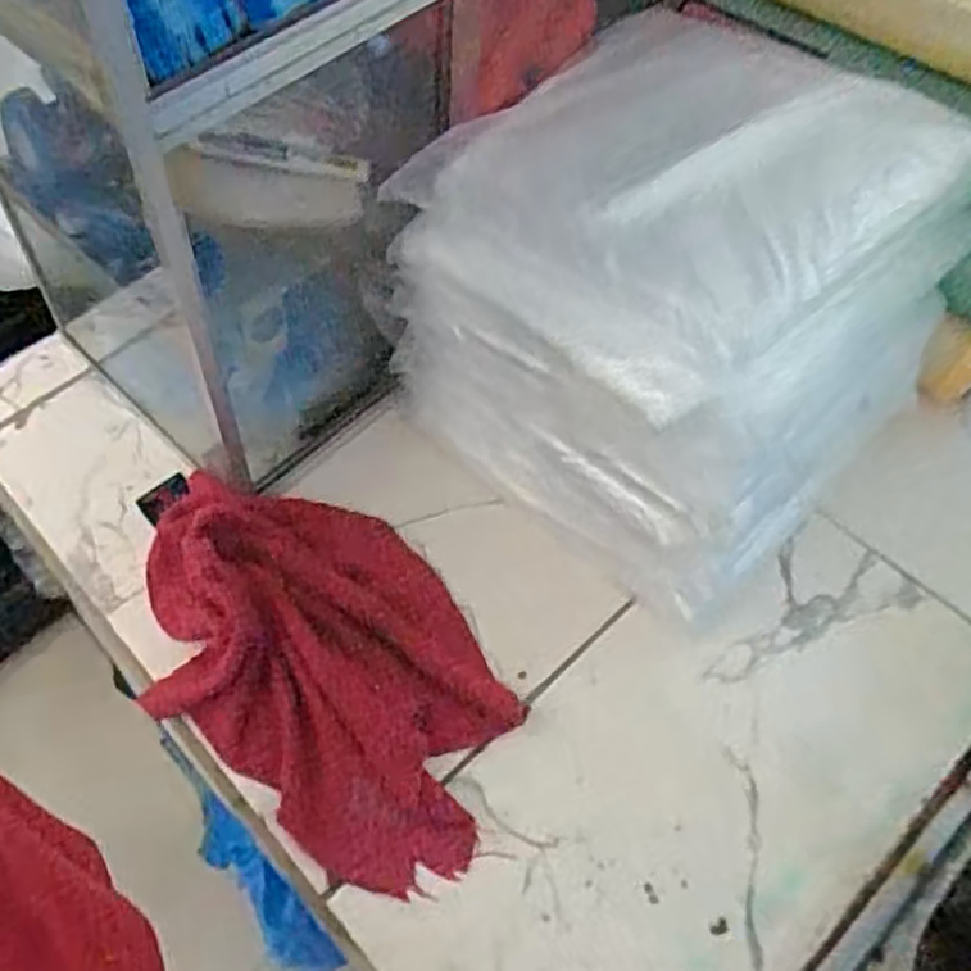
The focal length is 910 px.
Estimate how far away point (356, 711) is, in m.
0.53
